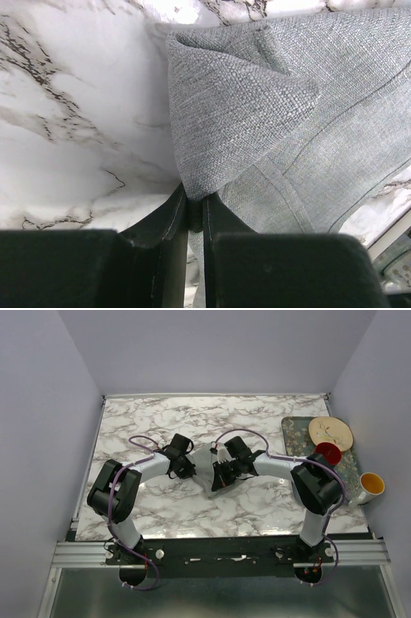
The surface at (274, 64) vs the napkin @ (244, 128): how much deeper into the scene is the first? Report lengths in m. Leave out the unit. 0.020
The surface at (152, 153) vs the surface at (201, 126): how much deeper into the scene is the first? Report lengths in m. Leave out the unit. 0.022
The surface at (134, 125) vs the surface at (268, 276): how much deeper into the scene is the first? Report lengths in m. Leave out the unit. 0.085
Estimate the camera's range to the desk @ (76, 114). Report lengths in m. Leave out the unit. 0.102
the camera and the surface at (97, 148) more than 0.07 m apart? Yes or no? yes
How far does the camera sit from the surface at (76, 102)? Report lengths in m. Leave out the unit. 0.099
Give an estimate of the distance between the napkin @ (244, 128) and the surface at (274, 64). Report lengths in m. Leave out the unit. 0.043
